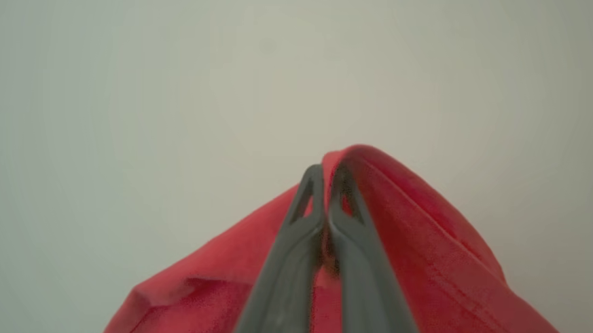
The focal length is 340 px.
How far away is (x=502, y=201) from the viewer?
250 mm

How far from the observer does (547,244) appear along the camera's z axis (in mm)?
240

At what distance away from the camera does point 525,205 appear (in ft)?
0.793

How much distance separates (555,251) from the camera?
0.785ft

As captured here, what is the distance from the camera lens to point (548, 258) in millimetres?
243

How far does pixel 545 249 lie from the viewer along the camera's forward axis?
0.242m

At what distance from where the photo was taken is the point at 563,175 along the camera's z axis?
0.741 feet
